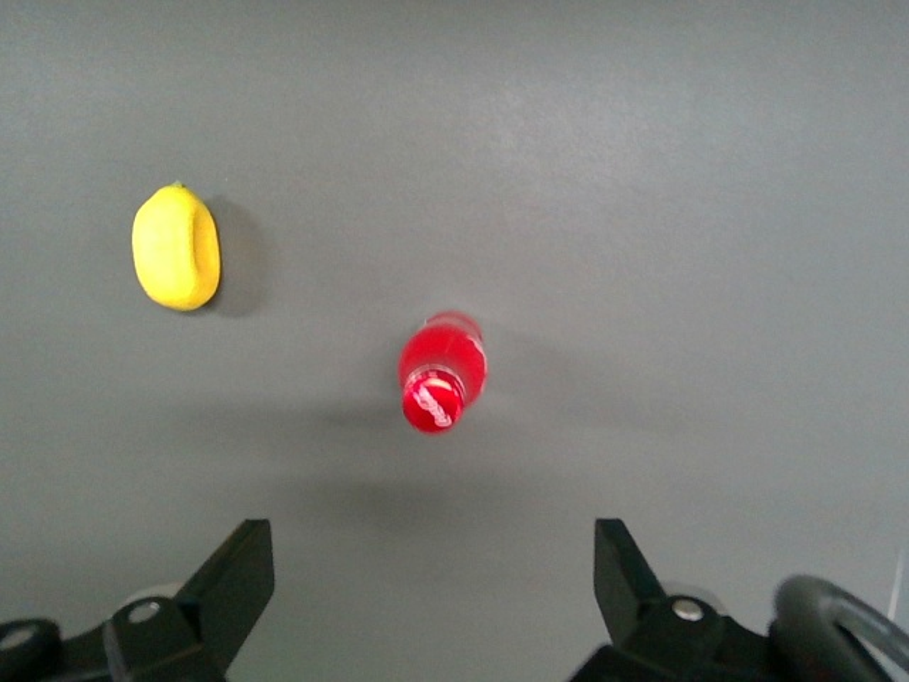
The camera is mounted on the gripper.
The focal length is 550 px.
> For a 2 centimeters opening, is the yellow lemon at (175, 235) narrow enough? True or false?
false
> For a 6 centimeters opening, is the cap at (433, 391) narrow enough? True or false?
true
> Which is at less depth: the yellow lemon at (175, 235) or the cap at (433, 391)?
cap
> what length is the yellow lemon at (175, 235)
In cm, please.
8.4
